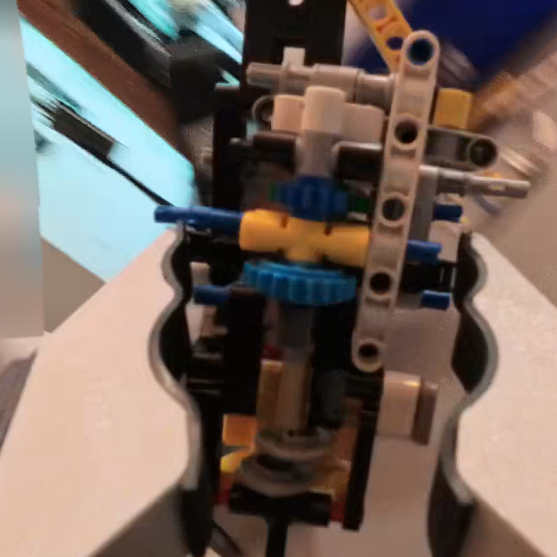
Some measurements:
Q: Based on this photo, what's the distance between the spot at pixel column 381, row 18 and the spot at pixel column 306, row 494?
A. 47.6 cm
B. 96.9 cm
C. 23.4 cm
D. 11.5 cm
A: D
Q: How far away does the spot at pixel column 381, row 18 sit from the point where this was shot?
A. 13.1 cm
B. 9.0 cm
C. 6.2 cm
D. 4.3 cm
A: A
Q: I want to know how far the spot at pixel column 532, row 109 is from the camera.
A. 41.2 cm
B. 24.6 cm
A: A
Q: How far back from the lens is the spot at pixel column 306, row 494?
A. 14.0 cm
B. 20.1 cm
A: A
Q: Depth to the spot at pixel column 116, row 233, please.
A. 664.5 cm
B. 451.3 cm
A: B
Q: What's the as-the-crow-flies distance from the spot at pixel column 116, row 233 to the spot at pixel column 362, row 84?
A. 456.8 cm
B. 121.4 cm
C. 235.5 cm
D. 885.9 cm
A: A
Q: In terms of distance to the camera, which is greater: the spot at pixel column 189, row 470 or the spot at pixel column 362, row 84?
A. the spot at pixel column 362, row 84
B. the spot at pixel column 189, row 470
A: A
